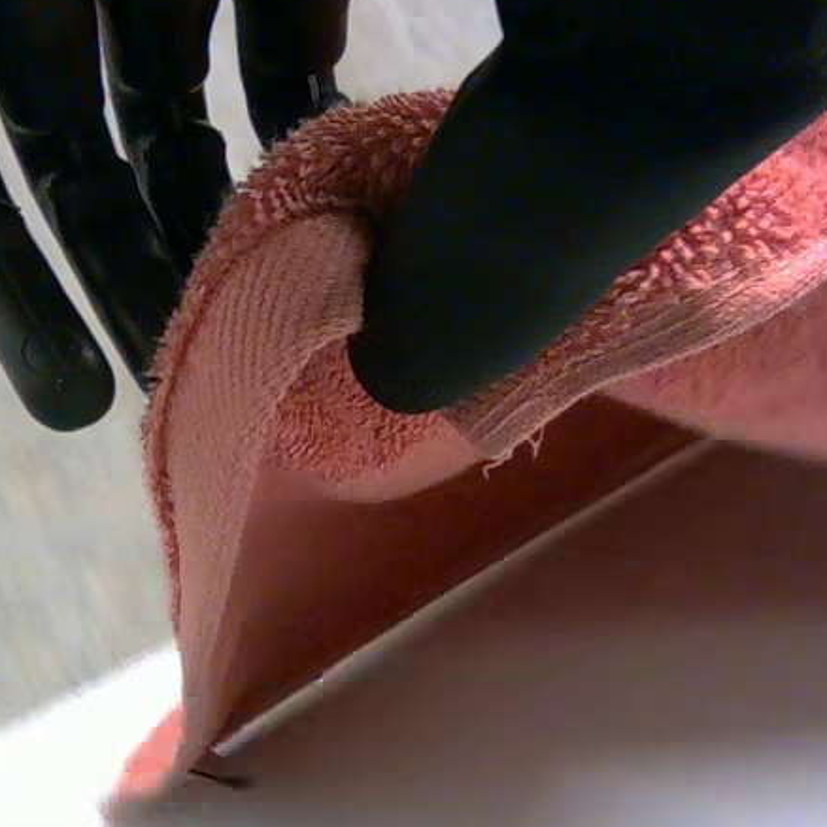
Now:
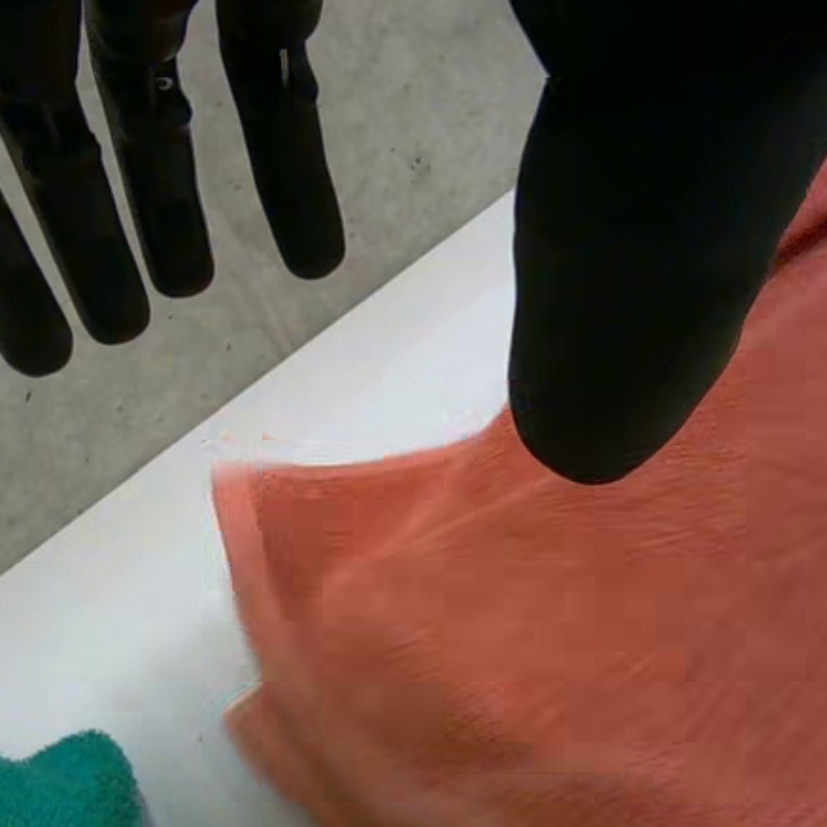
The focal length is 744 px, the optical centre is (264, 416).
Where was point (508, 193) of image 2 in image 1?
hidden
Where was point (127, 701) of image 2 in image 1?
out of view
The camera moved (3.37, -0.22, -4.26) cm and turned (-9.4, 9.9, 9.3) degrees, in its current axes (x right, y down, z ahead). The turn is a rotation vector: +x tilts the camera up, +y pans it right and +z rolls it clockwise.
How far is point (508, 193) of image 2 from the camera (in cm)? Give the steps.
Match in image 1: hidden, so can't triangulate
Estimated depth ≈ 73.9 cm
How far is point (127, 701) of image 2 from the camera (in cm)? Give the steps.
Match in image 1: out of view, so can't triangulate
Estimated depth ≈ 31.8 cm
